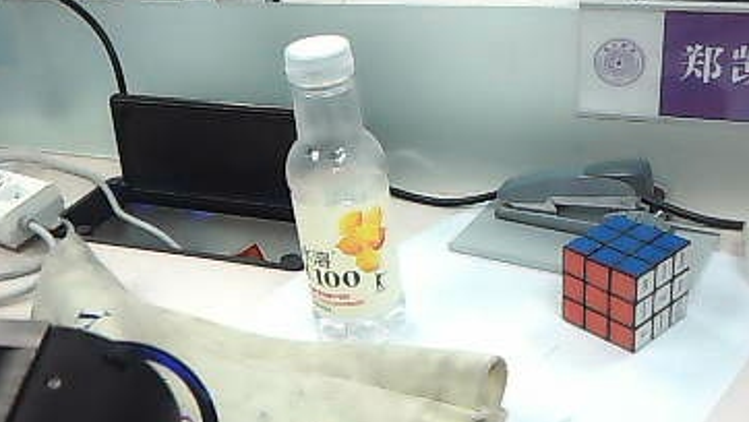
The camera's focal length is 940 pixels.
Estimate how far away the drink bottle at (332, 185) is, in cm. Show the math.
Actual size ≈ 6.4 cm
Endpoints: (289, 190), (388, 179)
Size in the image = √((388 − 289)² + (190 − 179)²) = 100 px
Depth = focal length × actual size / size in the image = 940 × 6.4 / 100 = 60.2 cm
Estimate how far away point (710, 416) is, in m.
0.54
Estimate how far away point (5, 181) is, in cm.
82.3
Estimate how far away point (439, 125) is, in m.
0.80
